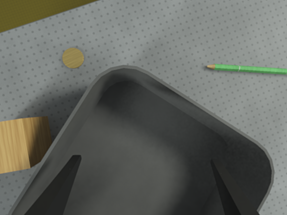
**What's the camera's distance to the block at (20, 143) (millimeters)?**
173 millimeters from the camera.

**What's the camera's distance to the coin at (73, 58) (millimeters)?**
230 millimeters from the camera.

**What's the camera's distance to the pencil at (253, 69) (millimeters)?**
244 millimeters from the camera.

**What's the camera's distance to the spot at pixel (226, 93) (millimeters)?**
249 millimeters from the camera.

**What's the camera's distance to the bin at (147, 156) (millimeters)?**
236 millimeters from the camera.

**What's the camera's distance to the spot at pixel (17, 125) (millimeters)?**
173 millimeters from the camera.

